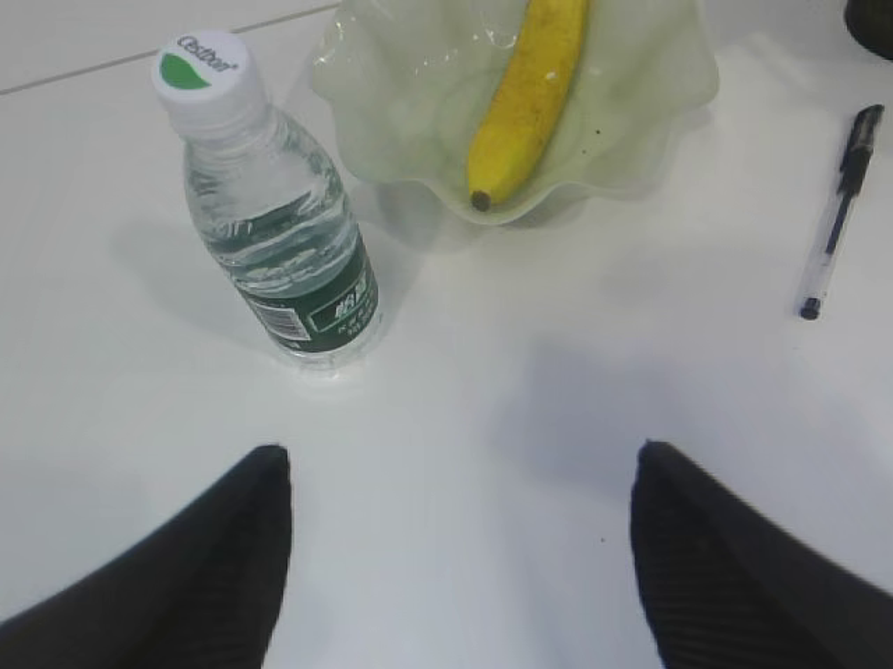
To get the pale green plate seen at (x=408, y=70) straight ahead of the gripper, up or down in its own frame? up
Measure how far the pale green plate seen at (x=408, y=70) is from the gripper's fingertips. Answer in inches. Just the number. 14.1
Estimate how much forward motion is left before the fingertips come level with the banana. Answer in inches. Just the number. 10.9
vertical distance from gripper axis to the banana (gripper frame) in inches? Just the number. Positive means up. +1.2
